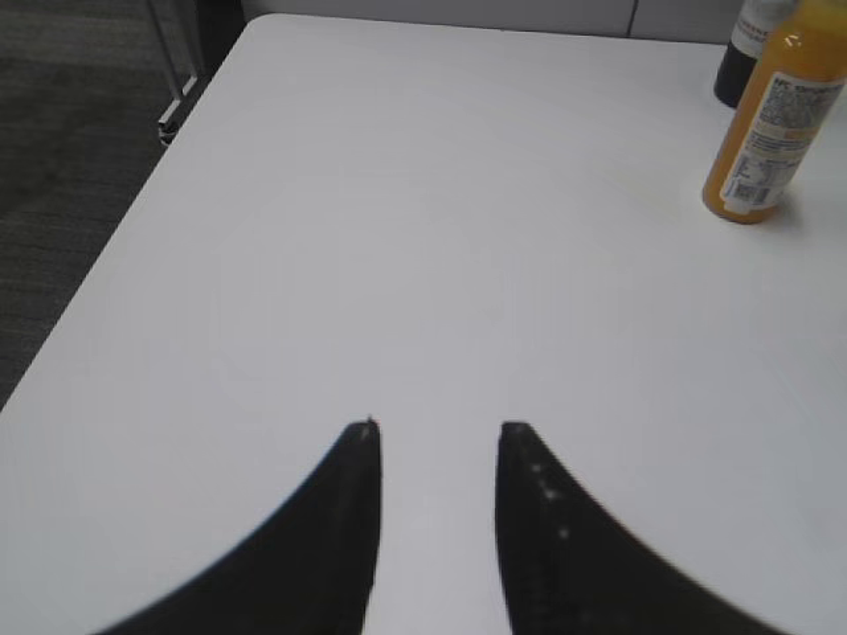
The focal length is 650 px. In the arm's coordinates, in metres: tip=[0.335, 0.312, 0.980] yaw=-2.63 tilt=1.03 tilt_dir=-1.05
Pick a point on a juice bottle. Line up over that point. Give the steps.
Juice bottle: pixel (774, 122)
Spot straight below the gripper: below the image
Gap right in the image ≈ 0.217 m
Gap up in the image ≈ 0.303 m
Image right, in the arm's axes = (cos(yaw), sin(yaw)) = (cos(-2.63), sin(-2.63)) = (-0.872, -0.490)
Image up, in the arm's axes = (-sin(yaw), cos(yaw)) = (0.490, -0.872)
Move = gap right × image right + gap up × image up = 0.217 × (-0.872, -0.490) + 0.303 × (0.490, -0.872) = (-0.041, -0.371) m
Target = tip + move = (0.335, 0.312) + (-0.041, -0.371) = (0.294, -0.059) m
Length of the move = √((-0.041)² + (-0.371)²) = 0.373 m
Lined up already (within 0.02 m)? 0.373 ≥ 0.02, so no
